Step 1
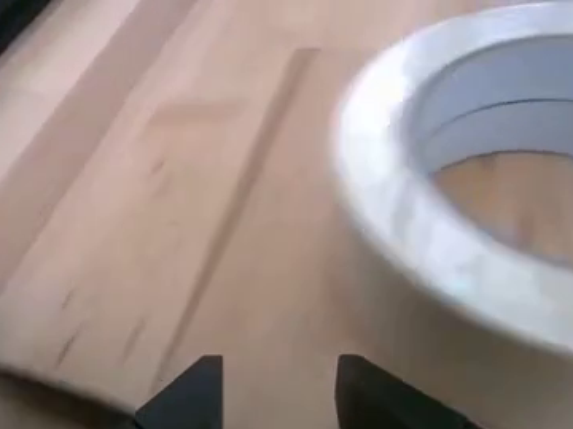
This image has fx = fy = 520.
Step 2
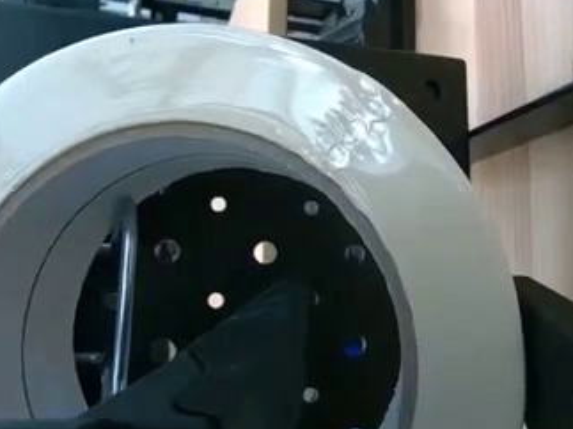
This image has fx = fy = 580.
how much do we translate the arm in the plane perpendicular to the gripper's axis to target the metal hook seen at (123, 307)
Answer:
About 6.4 cm to the left and 1.1 cm down.
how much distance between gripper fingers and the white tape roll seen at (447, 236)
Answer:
Something like 2.9 cm.
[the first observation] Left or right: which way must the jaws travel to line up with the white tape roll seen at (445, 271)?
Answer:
Right, I think.
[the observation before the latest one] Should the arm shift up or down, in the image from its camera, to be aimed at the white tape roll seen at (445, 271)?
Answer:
Shift up.
